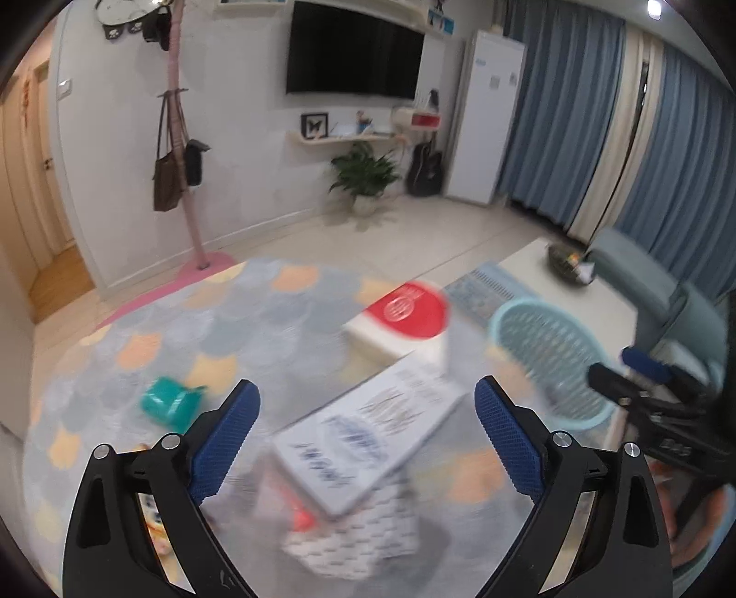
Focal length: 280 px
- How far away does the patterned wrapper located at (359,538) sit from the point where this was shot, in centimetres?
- 14.4 cm
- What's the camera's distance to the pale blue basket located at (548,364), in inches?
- 19.8 in
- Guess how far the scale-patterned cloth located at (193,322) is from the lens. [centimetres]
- 25.2 cm
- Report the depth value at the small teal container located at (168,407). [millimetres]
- 166 mm
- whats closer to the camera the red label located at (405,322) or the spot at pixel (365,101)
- The red label located at (405,322)
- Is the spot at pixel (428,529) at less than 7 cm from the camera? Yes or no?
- No
